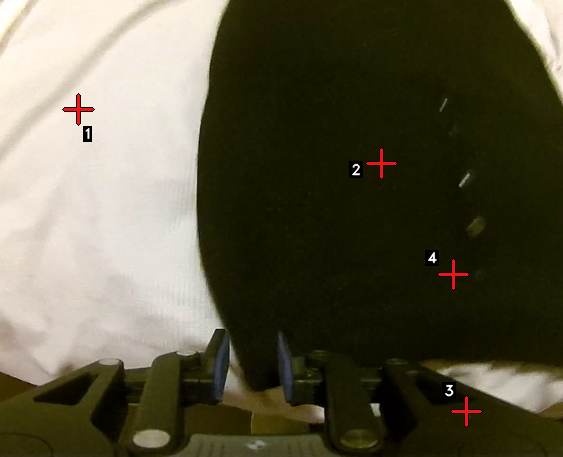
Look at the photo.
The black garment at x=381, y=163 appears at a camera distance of 0.24 m.
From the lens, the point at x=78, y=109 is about 0.28 m away.
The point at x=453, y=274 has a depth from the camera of 0.22 m.
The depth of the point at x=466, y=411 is 0.06 m.
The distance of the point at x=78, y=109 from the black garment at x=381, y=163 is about 0.27 m.
